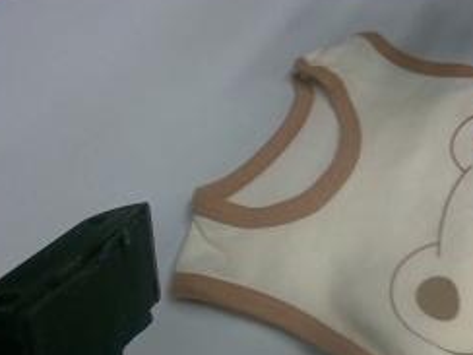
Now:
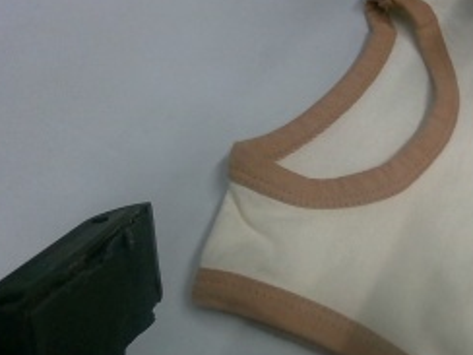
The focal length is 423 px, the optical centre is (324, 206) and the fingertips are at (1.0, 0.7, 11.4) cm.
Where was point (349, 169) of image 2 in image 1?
[279, 199]
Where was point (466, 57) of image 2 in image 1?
[367, 108]
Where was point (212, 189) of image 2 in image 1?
[182, 221]
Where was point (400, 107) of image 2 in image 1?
[317, 151]
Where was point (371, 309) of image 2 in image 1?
[294, 292]
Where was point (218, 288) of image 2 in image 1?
[188, 284]
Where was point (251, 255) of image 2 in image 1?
[210, 262]
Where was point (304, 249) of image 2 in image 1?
[247, 256]
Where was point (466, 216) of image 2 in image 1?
[363, 224]
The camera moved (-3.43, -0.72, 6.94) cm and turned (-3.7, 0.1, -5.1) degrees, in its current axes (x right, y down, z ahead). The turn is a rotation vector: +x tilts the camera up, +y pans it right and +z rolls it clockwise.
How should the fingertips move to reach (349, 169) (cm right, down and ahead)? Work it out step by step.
Same point in image 1: (279, 199)
Lens distortion: small
With the camera's turn undone = (279, 199) rotated by (3.7, -0.1, 5.1) degrees = (280, 168)
Shift in x = 280 - 349 = -69 px
Pixels from centre = 280 - 324 = -44 px
Depth = (focal length · move right - pixels from centre · move ahead) / shift = (423 · (-3.43) - (-44) · 6.94) / (-69) = (-1450.89 - (-305.36)) / (-69) = -1145.53 / (-69) = 16.6 cm
Right of the camera = (x - centre x) · depth / focal length = (349 - 324) · 16.6 / 423 = 1.0 cm
Down from the camera = (y - centre y) · depth / focal length = (169 - 206) · 16.6 / 423 = -1.5 cm
Offset = (right, down, depth) - fingertips = (1.0, -1.5, 16.6) - (1.0, 0.7, 11.4) = (0.0, -2.2, 5.2) cm
Between the fingers? no
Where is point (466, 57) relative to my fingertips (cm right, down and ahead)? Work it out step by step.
Same point in image 1: (367, 108)
Lens distortion: small
With the camera's turn undone = (367, 108) rotated by (3.7, -0.1, 5.1) degrees = (377, 83)
Shift in x = 377 - 466 = -89 px
Pixels from centre = 377 - 324 = 53 px
Depth = (focal length · move right - pixels from centre · move ahead) / shift = (423 · (-3.43) - 53 · 6.94) / (-89) = (-1450.89 - 367.82) / (-89) = -1818.71 / (-89) = 20.4 cm
Right of the camera = (x - centre x) · depth / focal length = (466 - 324) · 20.4 / 423 = 6.8 cm
Down from the camera = (y - centre y) · depth / focal length = (57 - 206) · 20.4 / 423 = -7.2 cm
Offset = (right, down, depth) - fingertips = (6.8, -7.2, 20.4) - (1.0, 0.7, 11.4) = (5.8, -7.9, 9.0) cm
Between the fingers? no
